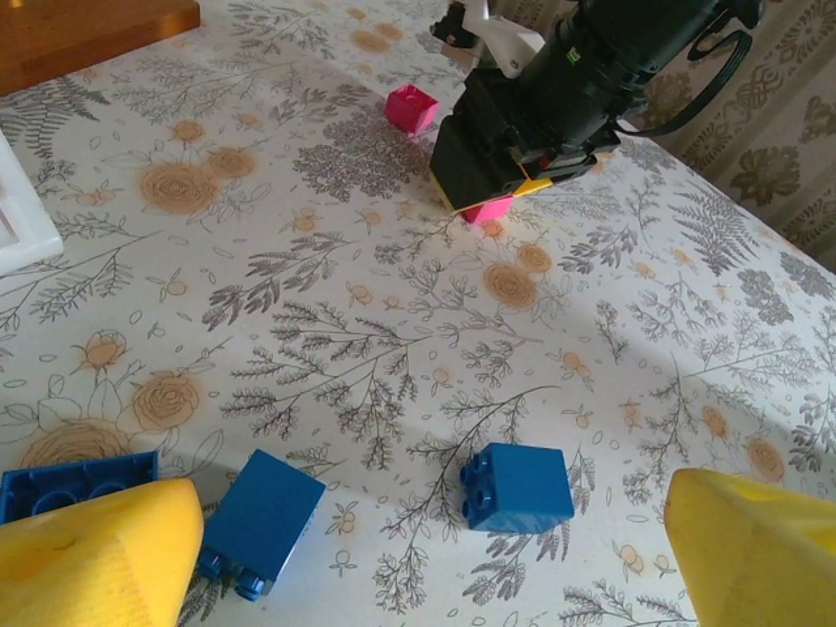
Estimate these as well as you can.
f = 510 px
<question>If the tilted blue brick seen at column 260, row 524 were pushed sideways until it fit snugly against the long blue brick seen at column 73, row 485, which way would it travel in the photo, left or right?</question>
<answer>left</answer>
<question>Tap the long blue brick seen at column 73, row 485 on its side nearest the tilted blue brick seen at column 260, row 524. Does it scoot left or right as the camera sees it?</question>
<answer>left</answer>
